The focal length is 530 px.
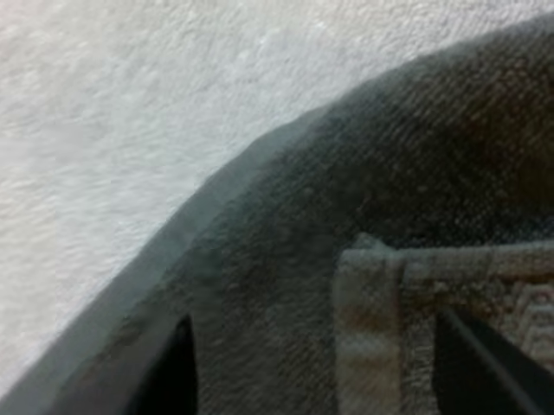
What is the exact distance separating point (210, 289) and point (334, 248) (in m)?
0.036

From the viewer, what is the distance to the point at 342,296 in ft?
0.454

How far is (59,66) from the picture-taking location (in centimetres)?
21.0

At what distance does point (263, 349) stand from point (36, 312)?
10.1 centimetres

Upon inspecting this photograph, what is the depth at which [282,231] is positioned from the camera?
0.144m

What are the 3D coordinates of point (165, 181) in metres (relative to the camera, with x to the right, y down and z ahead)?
(-0.044, -0.012, 0.196)

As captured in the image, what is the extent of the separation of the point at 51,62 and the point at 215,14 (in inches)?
2.69

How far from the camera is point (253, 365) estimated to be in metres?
0.143

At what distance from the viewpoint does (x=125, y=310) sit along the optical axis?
155 millimetres

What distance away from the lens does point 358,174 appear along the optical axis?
0.456 feet

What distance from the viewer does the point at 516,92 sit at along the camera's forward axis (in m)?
0.130

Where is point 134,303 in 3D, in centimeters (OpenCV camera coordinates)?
(-4.3, 2.6, 15.3)

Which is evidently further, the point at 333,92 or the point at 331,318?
the point at 333,92

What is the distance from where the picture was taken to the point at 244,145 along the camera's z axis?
0.193 metres

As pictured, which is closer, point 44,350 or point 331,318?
point 331,318

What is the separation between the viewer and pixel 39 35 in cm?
21.3

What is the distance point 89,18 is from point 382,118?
0.448 feet

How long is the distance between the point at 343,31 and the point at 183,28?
0.061 m

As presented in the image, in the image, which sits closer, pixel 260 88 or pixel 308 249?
pixel 308 249

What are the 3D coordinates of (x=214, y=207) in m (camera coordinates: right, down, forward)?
(-0.021, -0.003, 0.157)
